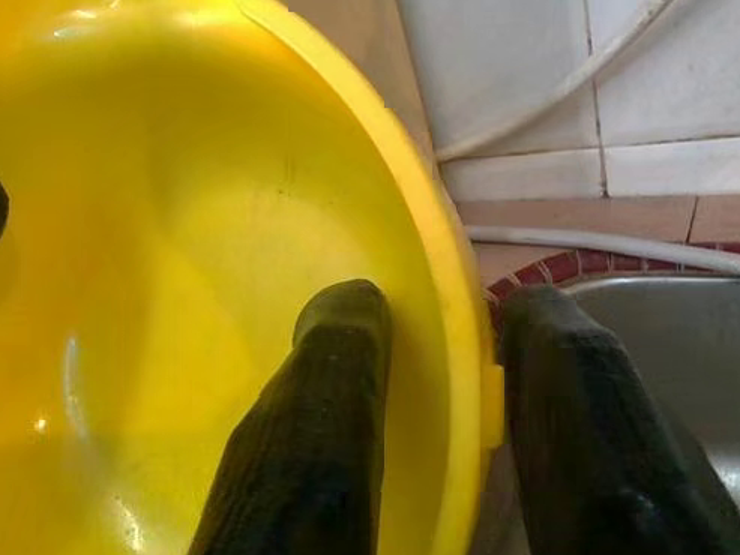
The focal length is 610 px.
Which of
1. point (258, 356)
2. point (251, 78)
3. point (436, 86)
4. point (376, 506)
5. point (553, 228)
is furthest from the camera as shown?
point (436, 86)

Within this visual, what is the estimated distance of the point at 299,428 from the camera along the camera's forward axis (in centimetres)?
6.2

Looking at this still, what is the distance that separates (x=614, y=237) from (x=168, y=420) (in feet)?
0.919

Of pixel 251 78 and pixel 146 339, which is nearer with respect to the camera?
pixel 251 78

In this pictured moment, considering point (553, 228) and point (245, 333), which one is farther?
point (553, 228)

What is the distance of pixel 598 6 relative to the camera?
0.351 metres

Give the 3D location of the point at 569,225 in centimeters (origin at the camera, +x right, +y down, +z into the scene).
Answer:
(12.9, -3.4, 38.4)

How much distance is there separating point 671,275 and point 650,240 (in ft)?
0.073

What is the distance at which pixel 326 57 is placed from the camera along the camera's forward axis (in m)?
0.080

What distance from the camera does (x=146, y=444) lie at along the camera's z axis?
140 mm

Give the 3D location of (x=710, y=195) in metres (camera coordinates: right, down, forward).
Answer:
(0.215, -0.052, 0.370)

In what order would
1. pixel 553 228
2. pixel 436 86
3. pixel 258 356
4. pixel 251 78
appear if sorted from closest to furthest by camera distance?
1. pixel 251 78
2. pixel 258 356
3. pixel 553 228
4. pixel 436 86

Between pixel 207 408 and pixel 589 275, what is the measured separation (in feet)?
0.871

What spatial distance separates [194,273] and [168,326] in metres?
0.014

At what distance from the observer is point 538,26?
1.224ft

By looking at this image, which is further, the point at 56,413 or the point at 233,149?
the point at 56,413

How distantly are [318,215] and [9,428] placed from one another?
88 mm

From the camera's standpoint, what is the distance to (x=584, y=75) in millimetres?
366

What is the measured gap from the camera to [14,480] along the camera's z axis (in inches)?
5.42

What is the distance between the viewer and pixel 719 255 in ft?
1.011

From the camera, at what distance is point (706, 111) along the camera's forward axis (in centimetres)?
35.2

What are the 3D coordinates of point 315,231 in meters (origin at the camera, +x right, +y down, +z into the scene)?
(-0.011, -0.009, 0.122)

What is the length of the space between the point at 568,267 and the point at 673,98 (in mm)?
125
